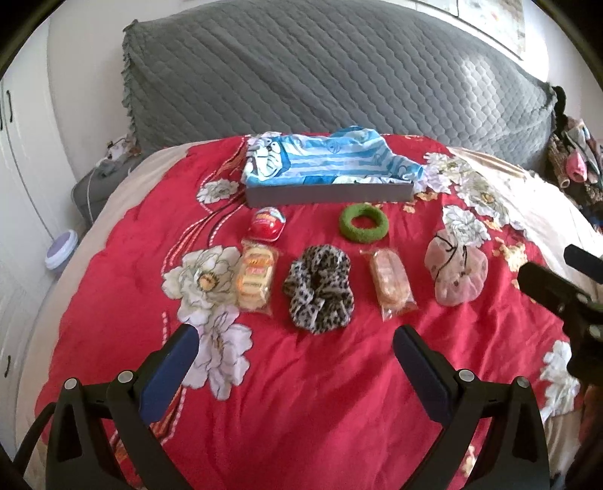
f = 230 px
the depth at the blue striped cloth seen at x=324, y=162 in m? The camera is 0.495 metres from the blue striped cloth seen at x=324, y=162.
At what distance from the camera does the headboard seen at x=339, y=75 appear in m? About 0.582 metres from the camera.
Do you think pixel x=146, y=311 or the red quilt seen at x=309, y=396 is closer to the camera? That's the red quilt seen at x=309, y=396.
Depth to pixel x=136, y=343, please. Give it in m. About 0.215 metres from the camera.
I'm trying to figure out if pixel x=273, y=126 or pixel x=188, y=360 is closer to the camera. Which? Pixel x=188, y=360, by the look of it.
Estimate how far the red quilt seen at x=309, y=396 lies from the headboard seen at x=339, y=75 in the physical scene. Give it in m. Estimated: 0.834 metres.
